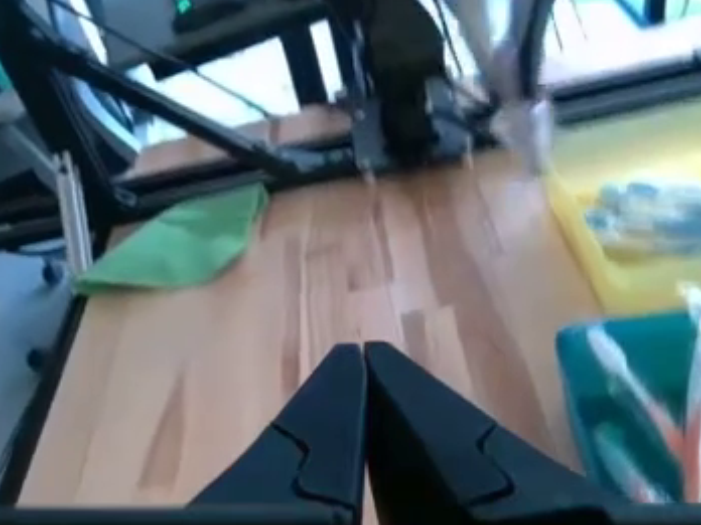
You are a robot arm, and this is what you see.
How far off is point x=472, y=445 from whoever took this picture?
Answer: ~0.070 m.
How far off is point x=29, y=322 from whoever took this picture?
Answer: ~1.959 m.
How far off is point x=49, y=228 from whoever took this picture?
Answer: ~0.758 m.
